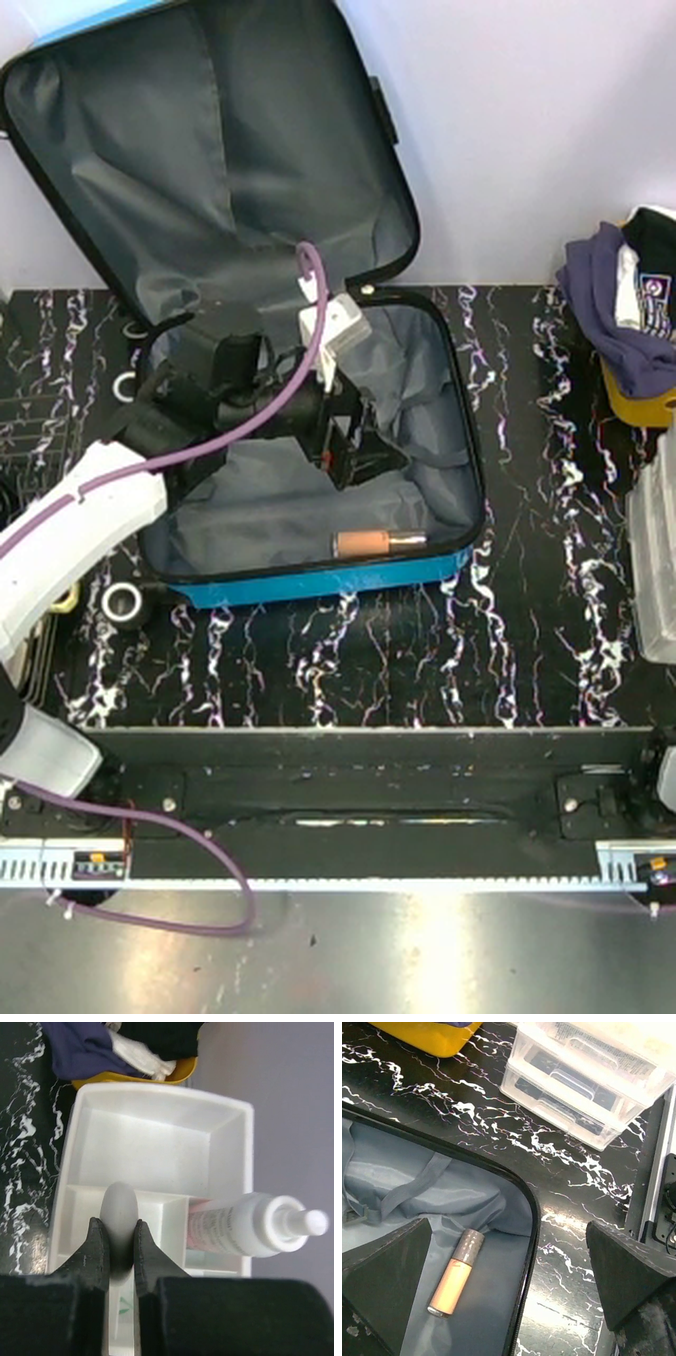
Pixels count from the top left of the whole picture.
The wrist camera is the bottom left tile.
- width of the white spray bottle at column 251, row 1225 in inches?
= 1.6
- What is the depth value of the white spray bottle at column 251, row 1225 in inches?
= 6.6
